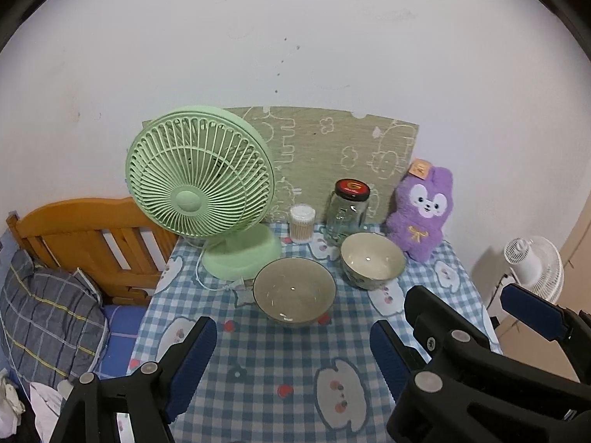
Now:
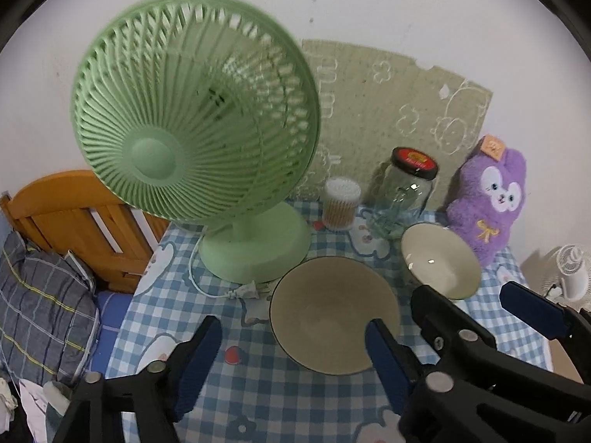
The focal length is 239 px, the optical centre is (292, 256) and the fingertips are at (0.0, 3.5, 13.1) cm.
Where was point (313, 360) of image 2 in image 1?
[284, 327]
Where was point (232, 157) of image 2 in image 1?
[230, 199]
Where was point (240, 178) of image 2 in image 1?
[235, 210]
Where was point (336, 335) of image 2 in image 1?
[297, 308]
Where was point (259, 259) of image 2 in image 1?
[245, 264]
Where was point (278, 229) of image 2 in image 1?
[258, 243]
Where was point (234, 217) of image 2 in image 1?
[230, 233]
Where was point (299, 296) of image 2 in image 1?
[271, 283]
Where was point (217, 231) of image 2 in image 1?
[215, 246]
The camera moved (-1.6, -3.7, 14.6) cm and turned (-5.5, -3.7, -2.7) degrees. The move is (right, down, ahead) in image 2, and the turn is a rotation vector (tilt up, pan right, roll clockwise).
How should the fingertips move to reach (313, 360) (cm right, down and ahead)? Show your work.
Same point in image 1: (284, 327)
Lens distortion: too large to triangulate
Estimated depth ≈ 19.5 cm
Right of the camera ≈ 1.8 cm
Down from the camera ≈ 9.1 cm
From the fingertips = (right, down, depth) − fingertips = (1.8, 9.1, 19.5) − (0.0, 3.5, 13.1) = (1.8, 5.6, 6.4) cm
Would closing now pinch that exact spot? no
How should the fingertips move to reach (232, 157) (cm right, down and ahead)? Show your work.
Same point in image 1: (230, 199)
Lens distortion: too large to triangulate
Estimated depth ≈ 13.6 cm
Right of the camera ≈ -3.7 cm
Down from the camera ≈ -6.2 cm
From the fingertips = (right, down, depth) − fingertips = (-3.7, -6.2, 13.6) − (0.0, 3.5, 13.1) = (-3.7, -9.7, 0.5) cm
Would closing now pinch that exact spot? no
